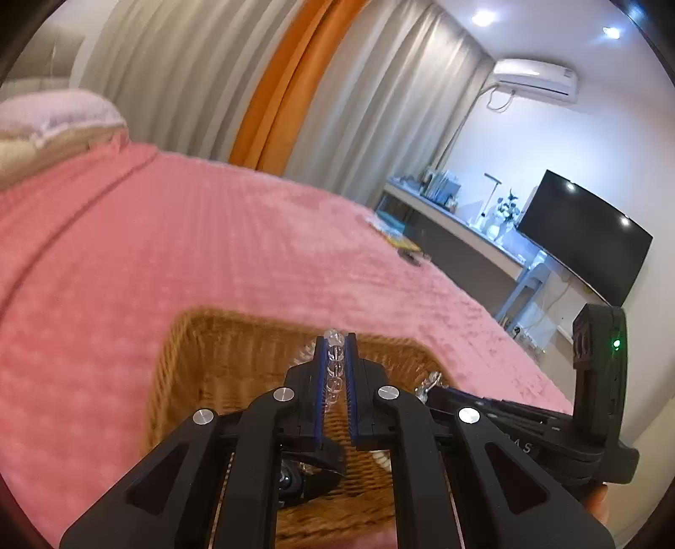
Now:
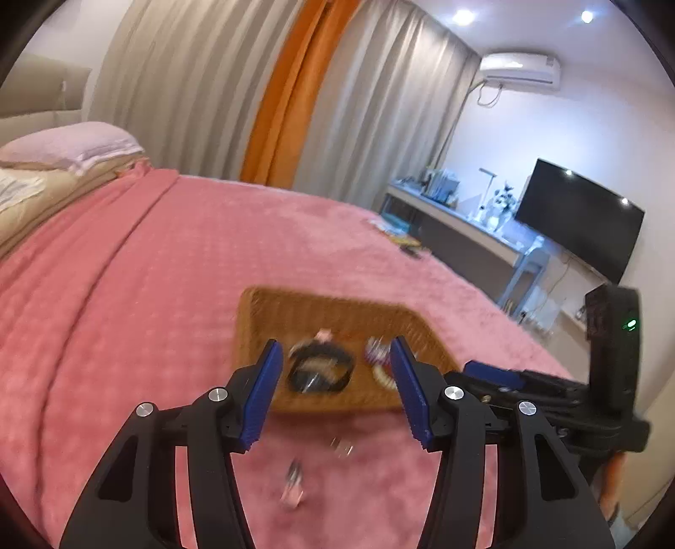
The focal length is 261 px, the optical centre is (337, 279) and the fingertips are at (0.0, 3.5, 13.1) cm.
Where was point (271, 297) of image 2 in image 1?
[222, 325]
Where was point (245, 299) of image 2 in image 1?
[177, 330]
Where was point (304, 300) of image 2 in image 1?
[272, 330]
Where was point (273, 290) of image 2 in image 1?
[226, 314]
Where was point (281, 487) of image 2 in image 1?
out of view
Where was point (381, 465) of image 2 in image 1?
out of view
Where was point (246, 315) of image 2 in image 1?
[171, 357]
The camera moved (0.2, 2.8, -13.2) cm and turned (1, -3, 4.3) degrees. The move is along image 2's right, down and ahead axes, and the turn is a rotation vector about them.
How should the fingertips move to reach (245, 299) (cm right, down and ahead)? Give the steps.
Match in image 1: (177, 330)
Lens distortion: too large to triangulate
Depth by eye ~ 31.0 cm
Right of the camera ~ -11.4 cm
Down from the camera ~ 2.5 cm
Offset = (right, down, depth) - fingertips = (-11.4, 2.5, 31.0) - (0.0, 3.5, 13.1) = (-11.4, -1.0, 17.9) cm
If I closed now, would that point be between the fingertips? no
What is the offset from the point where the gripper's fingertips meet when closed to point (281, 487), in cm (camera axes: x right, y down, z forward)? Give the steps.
Match in image 1: out of view, so can't triangulate
Depth by eye ~ 17.5 cm
Right of the camera ~ -5.0 cm
Down from the camera ~ 18.7 cm
Offset = (right, down, depth) - fingertips = (-5.0, 18.7, 17.5) - (0.0, 3.5, 13.1) = (-5.0, 15.2, 4.4) cm
If I closed now, would that point be between the fingertips? no
